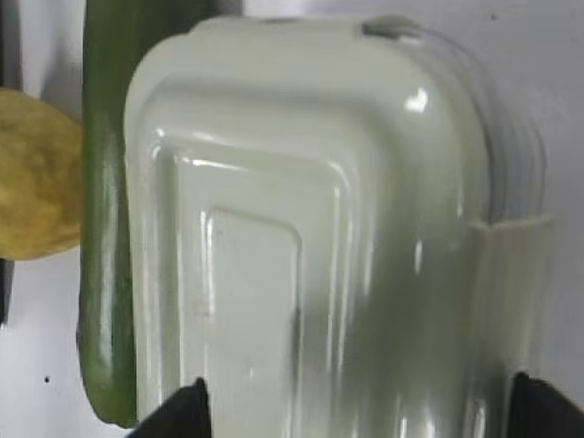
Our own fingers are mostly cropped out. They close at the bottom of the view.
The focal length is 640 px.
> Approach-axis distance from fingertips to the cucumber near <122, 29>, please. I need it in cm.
around 10.3 cm
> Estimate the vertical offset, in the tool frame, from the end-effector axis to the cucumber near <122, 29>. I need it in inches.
up by 2.5 in
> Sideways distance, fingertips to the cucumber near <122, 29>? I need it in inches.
left by 2.6 in
